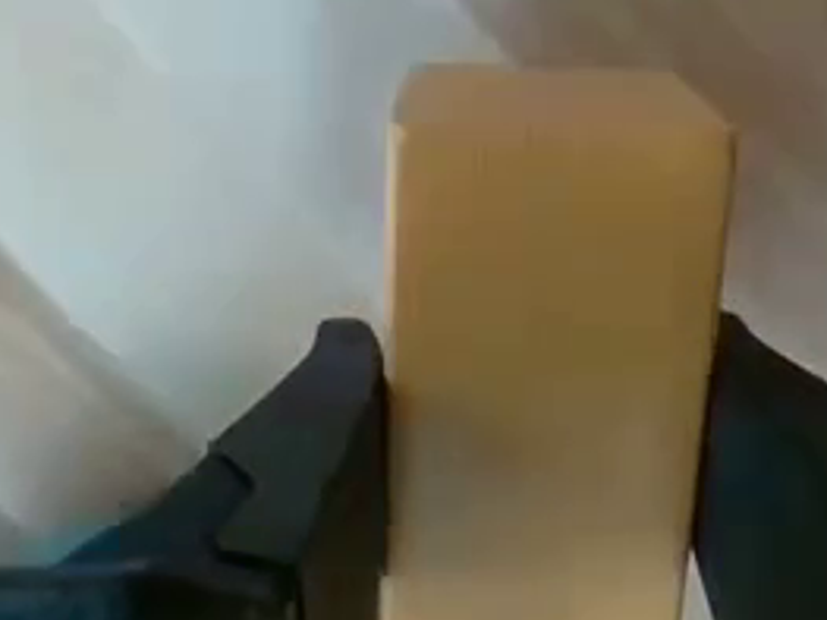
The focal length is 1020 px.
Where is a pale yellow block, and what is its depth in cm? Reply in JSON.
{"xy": [564, 168], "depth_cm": 8.4}
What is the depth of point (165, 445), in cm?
18.0
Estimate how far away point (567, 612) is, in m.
0.096
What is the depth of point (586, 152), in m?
0.084
